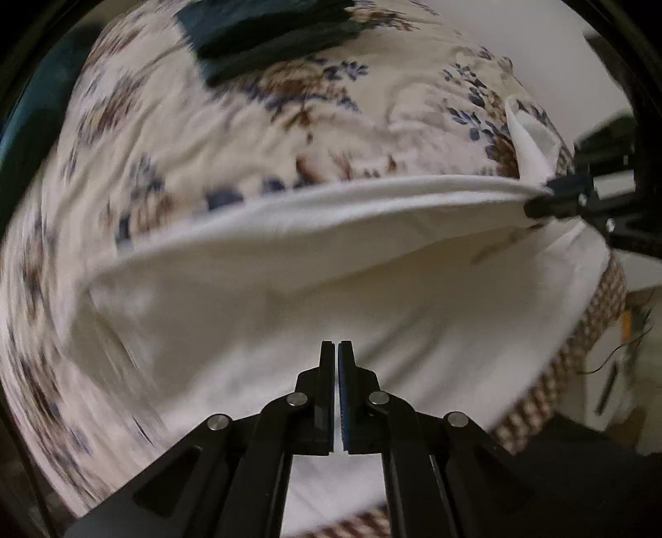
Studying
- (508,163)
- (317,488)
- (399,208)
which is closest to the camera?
(399,208)

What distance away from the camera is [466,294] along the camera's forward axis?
0.280 metres

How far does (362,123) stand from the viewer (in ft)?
0.978

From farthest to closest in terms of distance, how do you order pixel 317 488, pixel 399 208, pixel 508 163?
pixel 508 163, pixel 317 488, pixel 399 208

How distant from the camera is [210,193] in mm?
272

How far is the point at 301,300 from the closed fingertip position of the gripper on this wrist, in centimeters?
14.0

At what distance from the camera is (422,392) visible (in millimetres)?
264

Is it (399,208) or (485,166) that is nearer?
(399,208)

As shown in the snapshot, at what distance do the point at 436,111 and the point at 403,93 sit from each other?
0.198ft

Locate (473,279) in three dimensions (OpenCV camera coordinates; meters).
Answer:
(0.176, -0.004, 0.282)

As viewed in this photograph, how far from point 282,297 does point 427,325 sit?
0.536 feet

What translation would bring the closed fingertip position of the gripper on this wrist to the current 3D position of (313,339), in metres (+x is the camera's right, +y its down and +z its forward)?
(-0.020, 0.025, 0.130)

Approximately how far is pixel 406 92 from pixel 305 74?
0.534 feet

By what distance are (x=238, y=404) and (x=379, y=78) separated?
506mm

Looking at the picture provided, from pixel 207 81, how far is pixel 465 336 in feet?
1.801

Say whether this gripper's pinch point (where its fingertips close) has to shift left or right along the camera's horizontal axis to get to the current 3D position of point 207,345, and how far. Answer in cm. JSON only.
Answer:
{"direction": "left", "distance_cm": 13.9}

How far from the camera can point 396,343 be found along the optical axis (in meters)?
0.266

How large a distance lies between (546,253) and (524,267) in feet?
0.202

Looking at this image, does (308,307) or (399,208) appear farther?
(308,307)

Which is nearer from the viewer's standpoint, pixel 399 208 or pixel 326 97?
pixel 399 208

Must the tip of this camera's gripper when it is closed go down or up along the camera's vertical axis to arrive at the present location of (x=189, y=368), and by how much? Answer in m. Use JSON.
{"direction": "down", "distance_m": 0.065}

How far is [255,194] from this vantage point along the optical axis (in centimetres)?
27.9

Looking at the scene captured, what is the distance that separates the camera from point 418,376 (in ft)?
0.873

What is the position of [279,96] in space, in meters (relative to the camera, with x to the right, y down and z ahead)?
(-0.079, -0.274, 0.294)

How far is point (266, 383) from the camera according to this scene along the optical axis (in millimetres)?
249

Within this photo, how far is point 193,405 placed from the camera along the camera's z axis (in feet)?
0.793

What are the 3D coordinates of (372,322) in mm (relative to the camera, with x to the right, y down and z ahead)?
(42, 42, 266)
